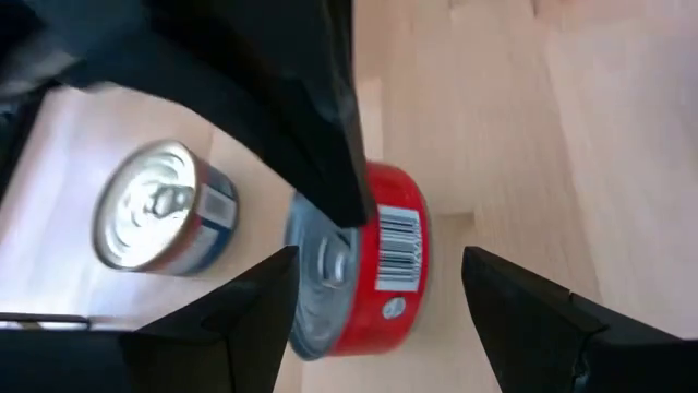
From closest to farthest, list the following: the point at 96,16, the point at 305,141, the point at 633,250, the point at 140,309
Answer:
the point at 96,16 → the point at 305,141 → the point at 633,250 → the point at 140,309

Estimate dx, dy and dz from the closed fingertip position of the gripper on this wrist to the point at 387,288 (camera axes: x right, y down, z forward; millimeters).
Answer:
(2, 11, 9)

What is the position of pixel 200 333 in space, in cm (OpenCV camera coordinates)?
(-2.4, 2.1, 5.5)

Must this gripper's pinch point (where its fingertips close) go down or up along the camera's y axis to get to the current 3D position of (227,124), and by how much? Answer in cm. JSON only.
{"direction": "up", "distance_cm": 3.9}

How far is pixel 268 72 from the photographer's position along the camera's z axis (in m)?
0.080

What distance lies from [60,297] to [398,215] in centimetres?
31.7

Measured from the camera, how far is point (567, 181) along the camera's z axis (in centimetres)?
16.7

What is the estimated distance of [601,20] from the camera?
188 millimetres

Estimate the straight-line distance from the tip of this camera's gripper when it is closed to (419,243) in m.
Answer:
0.021

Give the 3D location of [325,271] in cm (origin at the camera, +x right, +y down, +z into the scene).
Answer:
(-1.0, 2.7, 13.5)

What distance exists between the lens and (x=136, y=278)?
0.261 m

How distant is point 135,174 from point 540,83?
0.827ft

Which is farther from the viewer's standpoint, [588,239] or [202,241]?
[202,241]

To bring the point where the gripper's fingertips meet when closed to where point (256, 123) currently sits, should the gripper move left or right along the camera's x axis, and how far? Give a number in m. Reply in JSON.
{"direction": "left", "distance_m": 0.035}

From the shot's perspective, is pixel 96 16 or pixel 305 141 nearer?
pixel 96 16

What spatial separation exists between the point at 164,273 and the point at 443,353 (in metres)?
0.172

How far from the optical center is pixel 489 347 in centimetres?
9.0

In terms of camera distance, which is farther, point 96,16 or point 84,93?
point 84,93

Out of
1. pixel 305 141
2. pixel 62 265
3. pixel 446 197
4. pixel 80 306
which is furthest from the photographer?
pixel 62 265

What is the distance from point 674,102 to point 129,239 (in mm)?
296

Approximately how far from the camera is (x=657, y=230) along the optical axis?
0.146 m

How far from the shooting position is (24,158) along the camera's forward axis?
0.403 meters

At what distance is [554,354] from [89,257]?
344mm

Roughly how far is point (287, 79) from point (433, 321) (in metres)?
0.134

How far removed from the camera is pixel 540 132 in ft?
0.591

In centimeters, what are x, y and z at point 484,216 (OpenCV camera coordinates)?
(6.6, 0.8, 17.7)

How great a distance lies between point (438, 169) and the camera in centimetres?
19.5
